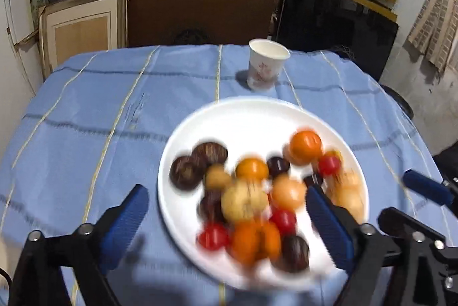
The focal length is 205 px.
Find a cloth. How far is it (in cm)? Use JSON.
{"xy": [96, 128], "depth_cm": 26.7}
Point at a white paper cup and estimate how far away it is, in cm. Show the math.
Pixel: (266, 65)
Opposite edges: (248, 63), (284, 65)
Apparent span = √((284 - 248)² + (65 - 63)²) = 36 px
Real span ≈ 6.1 cm
Distance from the camera = focal length × real span / apparent span = 205 × 6.1 / 36 = 34.7 cm
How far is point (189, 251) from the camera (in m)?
0.149
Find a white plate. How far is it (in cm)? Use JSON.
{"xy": [229, 111], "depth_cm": 28.5}
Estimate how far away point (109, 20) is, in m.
0.868
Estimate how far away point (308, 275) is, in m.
0.146
